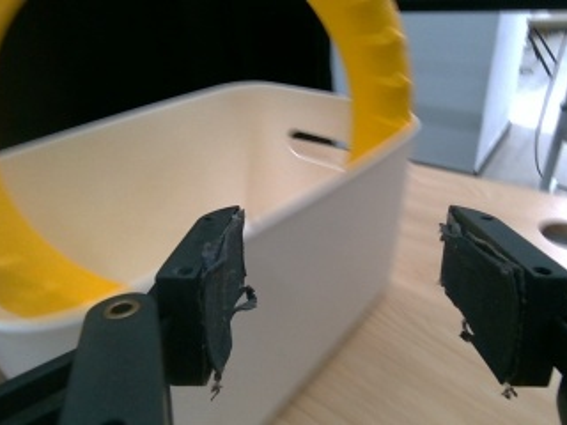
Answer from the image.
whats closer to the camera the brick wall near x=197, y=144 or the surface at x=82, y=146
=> not visible
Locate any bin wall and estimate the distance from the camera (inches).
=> x=326, y=257, 9 inches
